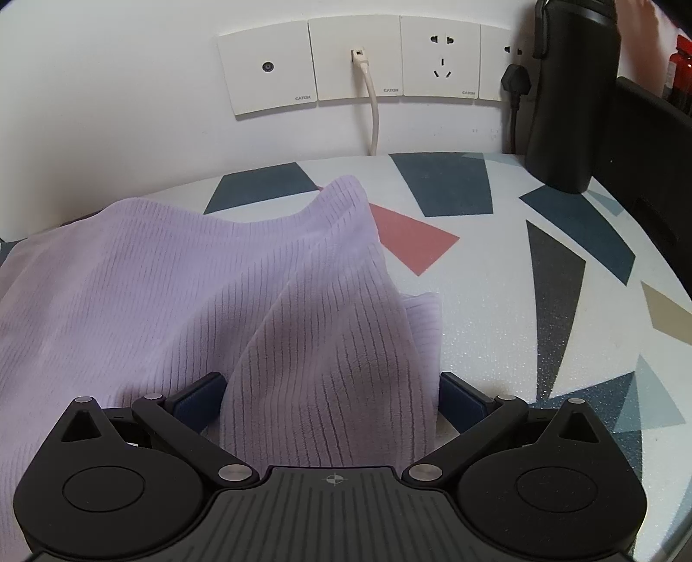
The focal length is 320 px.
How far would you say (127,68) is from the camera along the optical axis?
0.223 meters

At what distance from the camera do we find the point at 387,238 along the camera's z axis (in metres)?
0.233

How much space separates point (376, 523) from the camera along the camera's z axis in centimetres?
4.5

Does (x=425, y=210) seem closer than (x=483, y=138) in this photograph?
Yes

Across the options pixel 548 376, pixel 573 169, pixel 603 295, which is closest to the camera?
pixel 548 376

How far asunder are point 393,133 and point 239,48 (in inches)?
7.29

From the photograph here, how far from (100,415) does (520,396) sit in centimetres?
18.3

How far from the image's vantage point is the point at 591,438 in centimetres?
5.9

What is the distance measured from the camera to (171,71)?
0.783 ft

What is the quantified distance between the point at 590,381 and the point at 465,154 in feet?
0.899

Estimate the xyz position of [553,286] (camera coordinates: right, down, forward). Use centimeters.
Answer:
(15.7, -1.0, 18.8)

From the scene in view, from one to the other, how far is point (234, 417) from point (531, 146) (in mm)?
365

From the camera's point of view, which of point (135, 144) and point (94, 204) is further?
point (94, 204)

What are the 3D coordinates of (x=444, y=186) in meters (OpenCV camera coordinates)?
(0.106, -0.106, 0.273)

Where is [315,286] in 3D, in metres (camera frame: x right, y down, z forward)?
(-0.006, -0.007, 0.144)

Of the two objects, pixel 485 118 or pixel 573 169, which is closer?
pixel 573 169

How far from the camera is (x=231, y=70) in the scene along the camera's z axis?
248mm

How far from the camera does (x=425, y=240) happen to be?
0.746ft

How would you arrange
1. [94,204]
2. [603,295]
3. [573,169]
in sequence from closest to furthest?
[603,295] < [573,169] < [94,204]

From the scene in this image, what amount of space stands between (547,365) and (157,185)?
41.8 centimetres

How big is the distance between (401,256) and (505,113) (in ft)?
0.817

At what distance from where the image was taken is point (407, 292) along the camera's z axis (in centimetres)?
19.8

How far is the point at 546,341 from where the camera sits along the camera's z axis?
163mm
